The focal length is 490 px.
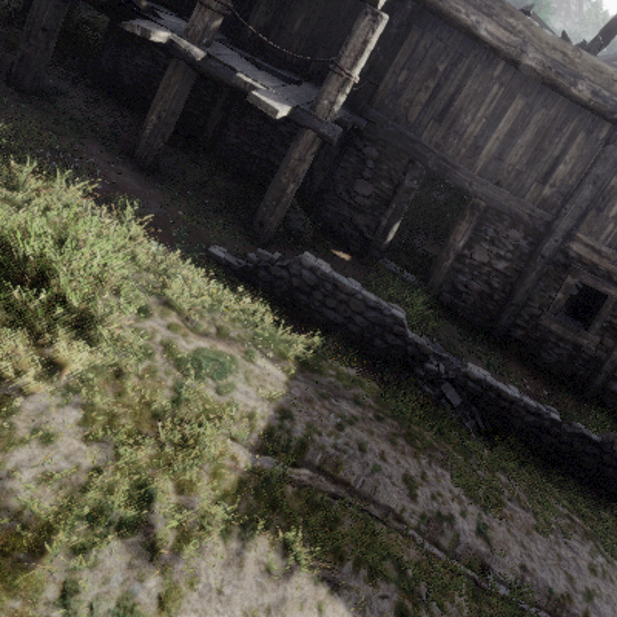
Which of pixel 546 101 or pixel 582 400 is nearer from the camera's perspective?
pixel 546 101

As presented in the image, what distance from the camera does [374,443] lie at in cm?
584

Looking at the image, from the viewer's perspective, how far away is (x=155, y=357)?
537 centimetres

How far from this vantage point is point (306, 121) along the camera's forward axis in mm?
7731

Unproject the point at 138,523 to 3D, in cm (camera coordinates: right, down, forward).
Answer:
(-120, 155, 400)

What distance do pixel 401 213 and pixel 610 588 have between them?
7.08 m

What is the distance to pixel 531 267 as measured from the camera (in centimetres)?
962

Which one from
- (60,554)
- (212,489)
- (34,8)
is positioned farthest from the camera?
(34,8)

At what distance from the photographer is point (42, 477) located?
3963mm

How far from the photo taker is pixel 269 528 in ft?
14.5

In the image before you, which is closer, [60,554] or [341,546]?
[60,554]

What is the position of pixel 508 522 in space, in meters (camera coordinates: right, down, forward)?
(2.40, 2.52, 5.81)

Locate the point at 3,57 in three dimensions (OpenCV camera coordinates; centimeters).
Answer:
(-544, -460, 952)

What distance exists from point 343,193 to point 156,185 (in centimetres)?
366

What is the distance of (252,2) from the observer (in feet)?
30.7

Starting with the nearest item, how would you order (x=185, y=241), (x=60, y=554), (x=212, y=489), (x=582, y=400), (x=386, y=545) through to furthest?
(x=60, y=554)
(x=212, y=489)
(x=386, y=545)
(x=185, y=241)
(x=582, y=400)

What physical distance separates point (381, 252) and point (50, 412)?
24.3 ft

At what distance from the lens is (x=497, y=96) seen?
8.79m

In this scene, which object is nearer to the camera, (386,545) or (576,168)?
(386,545)

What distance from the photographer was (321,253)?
9.60 metres

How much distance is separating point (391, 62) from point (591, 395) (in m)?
8.23

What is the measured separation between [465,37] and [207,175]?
5566 millimetres

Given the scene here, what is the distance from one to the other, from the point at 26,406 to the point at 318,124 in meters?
5.52
